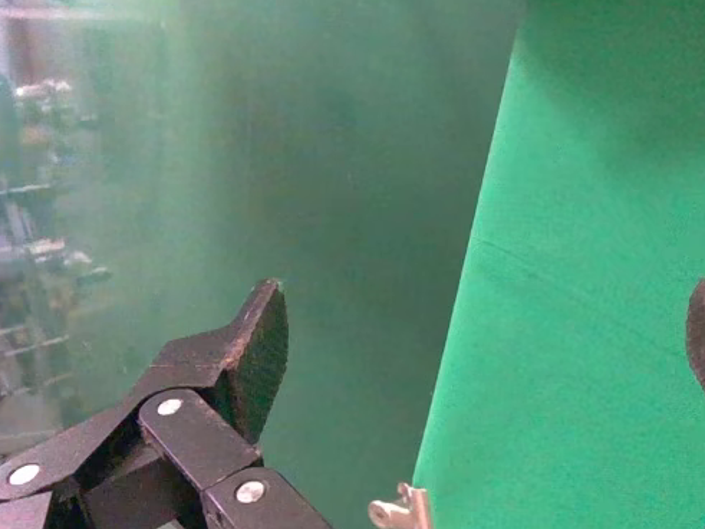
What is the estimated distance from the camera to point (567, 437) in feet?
1.153

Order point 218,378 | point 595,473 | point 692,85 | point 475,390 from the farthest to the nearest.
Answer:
point 475,390 → point 595,473 → point 692,85 → point 218,378

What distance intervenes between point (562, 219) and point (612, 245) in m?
0.031

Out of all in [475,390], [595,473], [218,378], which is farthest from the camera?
[475,390]

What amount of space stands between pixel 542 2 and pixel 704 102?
0.316ft

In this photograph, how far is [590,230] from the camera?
0.306 meters

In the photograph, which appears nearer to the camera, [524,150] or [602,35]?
[602,35]

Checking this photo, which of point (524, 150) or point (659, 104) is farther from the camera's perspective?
point (524, 150)

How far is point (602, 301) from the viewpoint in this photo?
0.310m

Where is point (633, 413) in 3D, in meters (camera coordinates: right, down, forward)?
(0.149, 0.079, 0.312)

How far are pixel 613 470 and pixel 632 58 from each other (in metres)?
0.220

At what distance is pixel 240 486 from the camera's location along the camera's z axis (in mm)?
90

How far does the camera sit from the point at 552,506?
37.6 cm

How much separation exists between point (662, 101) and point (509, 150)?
90mm

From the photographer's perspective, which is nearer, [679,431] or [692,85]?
[692,85]

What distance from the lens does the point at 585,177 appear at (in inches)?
11.89

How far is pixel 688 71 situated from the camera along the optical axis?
0.250 meters

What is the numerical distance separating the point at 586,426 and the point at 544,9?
0.225 m

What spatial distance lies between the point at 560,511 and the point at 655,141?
23.4cm

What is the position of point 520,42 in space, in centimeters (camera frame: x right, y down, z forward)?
(8.7, -11.4, 31.2)

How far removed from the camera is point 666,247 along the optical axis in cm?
27.6

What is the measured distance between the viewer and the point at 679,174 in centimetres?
26.3

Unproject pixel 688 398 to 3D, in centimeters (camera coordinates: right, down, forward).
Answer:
(16.5, 6.6, 28.5)
